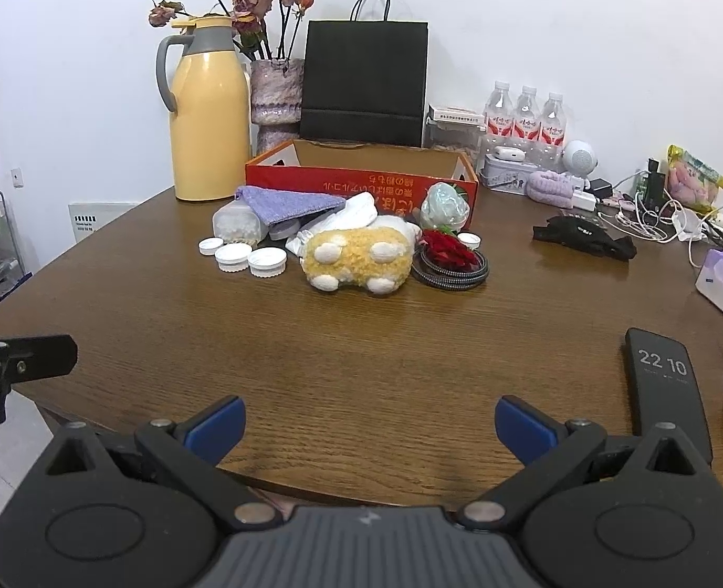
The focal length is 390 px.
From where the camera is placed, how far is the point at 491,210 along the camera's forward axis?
0.616m

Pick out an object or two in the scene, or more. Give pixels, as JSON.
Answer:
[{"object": "coiled dark cord", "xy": [451, 282]}]

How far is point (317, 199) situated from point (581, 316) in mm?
319

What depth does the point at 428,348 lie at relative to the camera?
31.0 centimetres

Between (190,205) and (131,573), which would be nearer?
(131,573)

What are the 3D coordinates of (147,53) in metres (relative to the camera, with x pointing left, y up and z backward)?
(0.606, 0.678, -0.827)

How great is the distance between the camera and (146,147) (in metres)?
0.976

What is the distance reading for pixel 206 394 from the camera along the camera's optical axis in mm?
254

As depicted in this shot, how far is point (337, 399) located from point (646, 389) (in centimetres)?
24.5

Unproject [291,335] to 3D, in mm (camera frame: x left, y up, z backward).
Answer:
(57, -34, -315)

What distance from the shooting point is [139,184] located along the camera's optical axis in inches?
41.01

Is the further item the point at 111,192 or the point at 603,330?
the point at 111,192

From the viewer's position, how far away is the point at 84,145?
1.007 meters

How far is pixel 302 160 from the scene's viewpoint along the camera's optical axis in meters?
0.728

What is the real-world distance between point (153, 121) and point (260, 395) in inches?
40.43

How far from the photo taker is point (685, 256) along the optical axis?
536 millimetres

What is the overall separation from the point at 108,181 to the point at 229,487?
134.7 cm

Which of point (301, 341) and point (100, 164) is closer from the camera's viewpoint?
point (301, 341)
